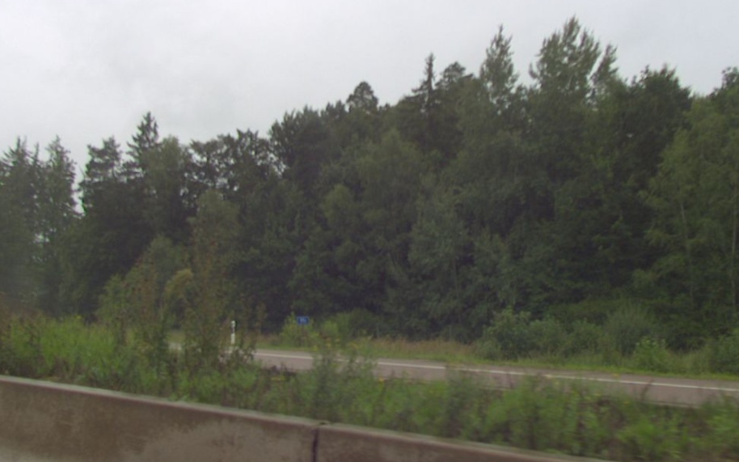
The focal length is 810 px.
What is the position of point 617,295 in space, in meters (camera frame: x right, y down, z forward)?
(12.93, 3.32, 43.02)

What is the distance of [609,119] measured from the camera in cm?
4565

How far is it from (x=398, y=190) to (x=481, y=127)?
28.1 ft

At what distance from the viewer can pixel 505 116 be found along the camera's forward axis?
164 feet

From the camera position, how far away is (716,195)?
127ft

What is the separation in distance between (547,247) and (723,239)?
11.6 m

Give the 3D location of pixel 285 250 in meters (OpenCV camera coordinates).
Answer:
(-6.42, 1.44, 61.45)

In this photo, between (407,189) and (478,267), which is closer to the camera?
(478,267)

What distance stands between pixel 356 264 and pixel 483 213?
11.2 m

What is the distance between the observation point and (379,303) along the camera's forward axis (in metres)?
56.5

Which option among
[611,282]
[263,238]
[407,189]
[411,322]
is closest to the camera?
[611,282]

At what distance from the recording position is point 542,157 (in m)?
48.9

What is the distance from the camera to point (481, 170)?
55.3m

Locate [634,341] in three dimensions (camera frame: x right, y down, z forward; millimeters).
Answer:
(9618, 3929, 29947)

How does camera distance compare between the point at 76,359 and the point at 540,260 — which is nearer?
the point at 76,359

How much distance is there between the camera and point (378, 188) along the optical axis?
190 ft

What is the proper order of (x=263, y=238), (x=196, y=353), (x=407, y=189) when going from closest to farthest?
(x=196, y=353) → (x=407, y=189) → (x=263, y=238)

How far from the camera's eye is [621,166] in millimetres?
45405

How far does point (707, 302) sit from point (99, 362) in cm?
4035

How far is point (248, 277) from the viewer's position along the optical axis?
62877mm

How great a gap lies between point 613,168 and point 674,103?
5764 millimetres

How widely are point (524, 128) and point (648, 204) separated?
12615 mm

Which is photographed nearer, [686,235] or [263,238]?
[686,235]
